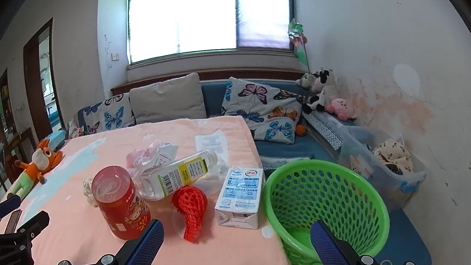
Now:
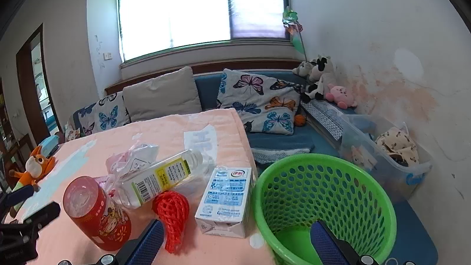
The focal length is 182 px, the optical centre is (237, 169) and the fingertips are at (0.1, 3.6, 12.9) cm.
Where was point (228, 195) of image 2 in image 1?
[244, 191]
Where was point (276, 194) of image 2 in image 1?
[281, 196]
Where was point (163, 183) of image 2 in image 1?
[185, 178]
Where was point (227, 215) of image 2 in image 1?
[244, 207]
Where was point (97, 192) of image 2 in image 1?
[128, 181]
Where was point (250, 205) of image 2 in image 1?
[262, 201]
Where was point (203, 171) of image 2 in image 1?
[219, 171]
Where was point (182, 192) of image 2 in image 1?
[200, 188]
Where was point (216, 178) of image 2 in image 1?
[232, 176]
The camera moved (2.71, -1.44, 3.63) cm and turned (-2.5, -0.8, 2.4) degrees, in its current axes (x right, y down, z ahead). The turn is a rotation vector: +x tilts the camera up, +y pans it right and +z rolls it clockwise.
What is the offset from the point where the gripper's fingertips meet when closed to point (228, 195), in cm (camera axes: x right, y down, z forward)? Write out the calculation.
Same point in image 1: (244, 191)
Lens distortion: small
Without the rotation = (244, 191) rotated by (2.5, 0.8, -2.4) degrees = (247, 183)
Shift in x = 247 - 228 = 19 px
Pixels from centre = 247 - 237 = 10 px
Depth = (focal length * move right - pixels from centre * move ahead) / shift = (182 * 2.71 - 10 * 3.63) / 19 = (493.22 - 36.3) / 19 = 456.92 / 19 = 24.0 cm
Right of the camera = (x - centre x) * depth / focal length = (228 - 237) * 24.0 / 182 = -1.2 cm
Down from the camera = (y - centre y) * depth / focal length = (195 - 169) * 24.0 / 182 = 3.4 cm
From the fingertips = (right, down, depth) - fingertips = (-1.2, 3.4, 24.0) - (0.1, 3.6, 12.9) = (-1.3, -0.2, 11.1) cm
Would closing now pinch that exact spot? no
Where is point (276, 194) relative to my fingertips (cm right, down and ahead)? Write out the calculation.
Same point in image 1: (281, 196)
Lens distortion: small
Without the rotation = (281, 196) rotated by (2.5, 0.8, -2.4) degrees = (284, 186)
Shift in x = 284 - 276 = 8 px, too small to triangulate
Depth: about 37.4 cm
Right of the camera: about 8.2 cm
Down from the camera: about 5.3 cm
From the fingertips = (right, down, depth) - fingertips = (8.2, 5.3, 37.4) - (0.1, 3.6, 12.9) = (8.1, 1.7, 24.5) cm
Would closing now pinch that exact spot? no
